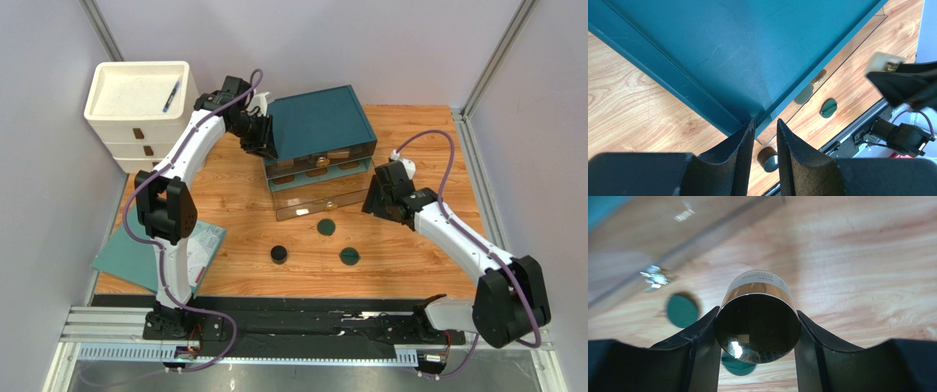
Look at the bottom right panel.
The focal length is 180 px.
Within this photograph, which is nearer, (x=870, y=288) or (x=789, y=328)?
(x=789, y=328)

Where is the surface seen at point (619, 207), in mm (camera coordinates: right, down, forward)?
(-186, -114, 230)

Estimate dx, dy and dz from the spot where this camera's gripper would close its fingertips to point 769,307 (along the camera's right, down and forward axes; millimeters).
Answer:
(6, -9, -45)

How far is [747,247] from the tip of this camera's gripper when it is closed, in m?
0.10

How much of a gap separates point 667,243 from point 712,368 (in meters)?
0.20

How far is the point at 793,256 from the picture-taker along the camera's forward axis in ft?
0.69

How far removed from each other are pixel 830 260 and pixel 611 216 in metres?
0.29

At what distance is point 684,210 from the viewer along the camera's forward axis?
218 millimetres

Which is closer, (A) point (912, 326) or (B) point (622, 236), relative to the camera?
(A) point (912, 326)

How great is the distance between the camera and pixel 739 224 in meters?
0.21

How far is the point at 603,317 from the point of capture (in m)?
0.28

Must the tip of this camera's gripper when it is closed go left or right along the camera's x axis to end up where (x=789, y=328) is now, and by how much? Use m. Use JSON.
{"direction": "right", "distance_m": 0.019}

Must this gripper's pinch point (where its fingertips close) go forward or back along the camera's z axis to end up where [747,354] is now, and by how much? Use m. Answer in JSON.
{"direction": "back", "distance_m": 0.035}

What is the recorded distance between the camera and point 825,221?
19.6cm

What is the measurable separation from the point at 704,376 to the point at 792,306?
6.2cm

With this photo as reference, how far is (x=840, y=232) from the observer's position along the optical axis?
197mm

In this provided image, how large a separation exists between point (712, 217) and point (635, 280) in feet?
0.49

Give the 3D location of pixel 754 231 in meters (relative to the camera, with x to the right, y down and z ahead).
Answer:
(-0.006, -0.074, 0.211)

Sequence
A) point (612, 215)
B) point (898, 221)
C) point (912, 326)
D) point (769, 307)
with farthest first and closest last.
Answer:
1. point (612, 215)
2. point (912, 326)
3. point (898, 221)
4. point (769, 307)

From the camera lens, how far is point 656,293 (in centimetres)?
25.6

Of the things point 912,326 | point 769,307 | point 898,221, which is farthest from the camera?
point 912,326

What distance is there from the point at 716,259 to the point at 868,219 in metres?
0.18

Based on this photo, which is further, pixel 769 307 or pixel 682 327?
pixel 682 327

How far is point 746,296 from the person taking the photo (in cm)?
10.3

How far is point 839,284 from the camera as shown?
0.21 meters

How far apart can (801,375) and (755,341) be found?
0.03m

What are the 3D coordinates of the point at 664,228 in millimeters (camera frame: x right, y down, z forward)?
(-125, -85, 228)
